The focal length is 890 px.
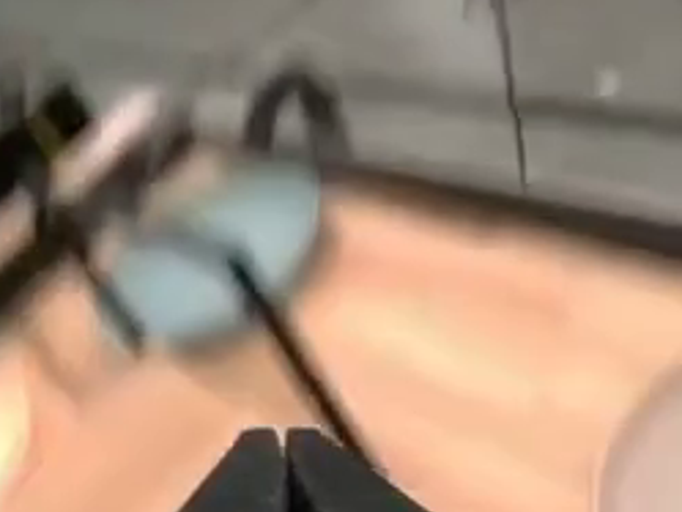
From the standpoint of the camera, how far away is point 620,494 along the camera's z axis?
0.38 m

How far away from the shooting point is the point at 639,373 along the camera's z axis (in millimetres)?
428

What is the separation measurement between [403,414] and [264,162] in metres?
0.28

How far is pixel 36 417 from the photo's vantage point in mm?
489

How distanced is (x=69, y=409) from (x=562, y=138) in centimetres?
163.3

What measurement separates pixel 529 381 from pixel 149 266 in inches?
12.01

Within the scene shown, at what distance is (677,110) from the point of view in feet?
6.21

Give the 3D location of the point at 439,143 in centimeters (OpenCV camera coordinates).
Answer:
(21.4, -25.3, 211.0)

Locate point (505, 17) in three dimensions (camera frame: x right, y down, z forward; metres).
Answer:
(0.409, -0.611, 2.428)

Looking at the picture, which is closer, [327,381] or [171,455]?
[171,455]

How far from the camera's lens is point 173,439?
17.18 inches

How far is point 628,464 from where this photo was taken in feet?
1.29

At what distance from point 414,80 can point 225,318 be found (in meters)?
1.86

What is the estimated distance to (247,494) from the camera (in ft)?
0.27

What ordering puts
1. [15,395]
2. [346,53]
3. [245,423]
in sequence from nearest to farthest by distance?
[245,423], [15,395], [346,53]

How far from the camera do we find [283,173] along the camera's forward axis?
658 mm

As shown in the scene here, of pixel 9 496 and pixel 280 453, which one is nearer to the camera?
pixel 280 453

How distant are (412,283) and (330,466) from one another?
43.7 cm

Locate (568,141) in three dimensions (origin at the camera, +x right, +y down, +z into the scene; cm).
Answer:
(45.9, -23.5, 195.7)

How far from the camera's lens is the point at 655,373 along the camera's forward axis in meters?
0.42

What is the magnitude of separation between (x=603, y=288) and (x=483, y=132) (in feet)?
5.39

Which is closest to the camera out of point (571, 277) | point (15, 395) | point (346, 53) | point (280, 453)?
point (280, 453)

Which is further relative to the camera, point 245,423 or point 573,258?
point 573,258
